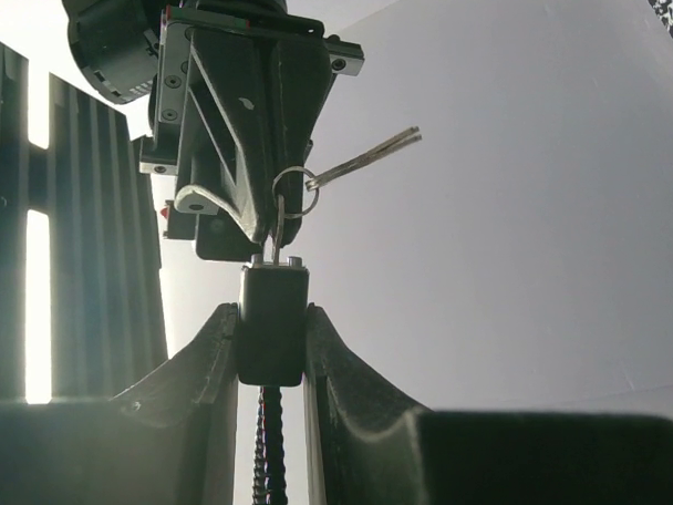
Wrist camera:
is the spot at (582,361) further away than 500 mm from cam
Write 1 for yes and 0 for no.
1
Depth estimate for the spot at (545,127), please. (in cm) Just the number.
80.7
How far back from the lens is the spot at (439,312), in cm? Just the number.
78.8
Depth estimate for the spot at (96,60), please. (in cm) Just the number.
24.6
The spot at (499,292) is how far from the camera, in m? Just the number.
0.766
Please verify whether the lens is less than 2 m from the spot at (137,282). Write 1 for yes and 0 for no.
0
